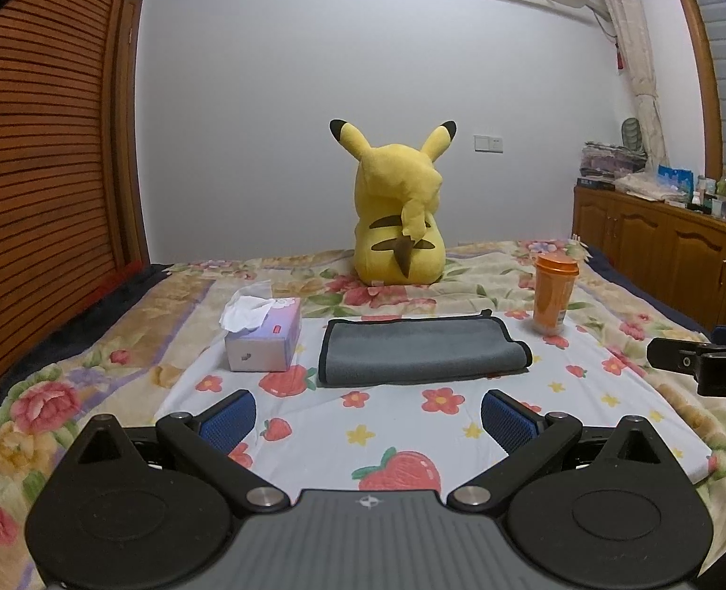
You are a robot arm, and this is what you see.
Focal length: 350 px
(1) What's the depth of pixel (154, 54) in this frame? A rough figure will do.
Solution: 1.4 metres
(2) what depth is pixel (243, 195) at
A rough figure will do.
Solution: 1.8 metres
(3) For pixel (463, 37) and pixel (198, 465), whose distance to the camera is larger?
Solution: pixel (463, 37)
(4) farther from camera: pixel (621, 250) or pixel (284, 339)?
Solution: pixel (621, 250)
